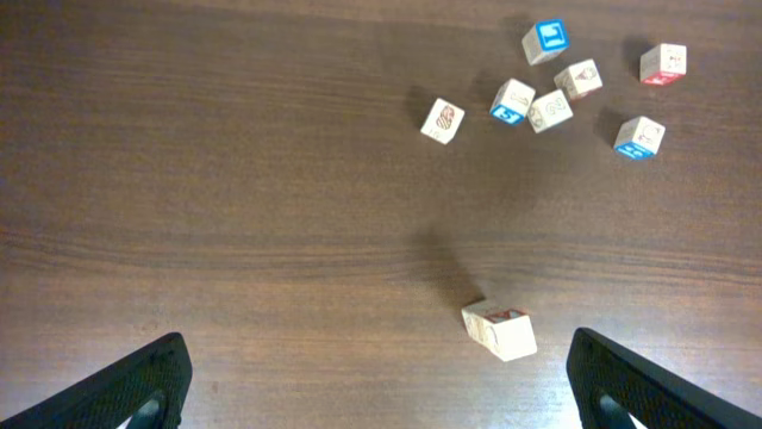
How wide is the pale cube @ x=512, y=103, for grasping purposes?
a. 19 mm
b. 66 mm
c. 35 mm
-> c. 35 mm
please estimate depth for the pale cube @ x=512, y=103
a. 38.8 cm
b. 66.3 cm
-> a. 38.8 cm
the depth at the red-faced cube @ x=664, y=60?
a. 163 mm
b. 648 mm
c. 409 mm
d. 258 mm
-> c. 409 mm
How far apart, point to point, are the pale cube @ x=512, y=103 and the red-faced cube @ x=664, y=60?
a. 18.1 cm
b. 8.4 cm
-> a. 18.1 cm
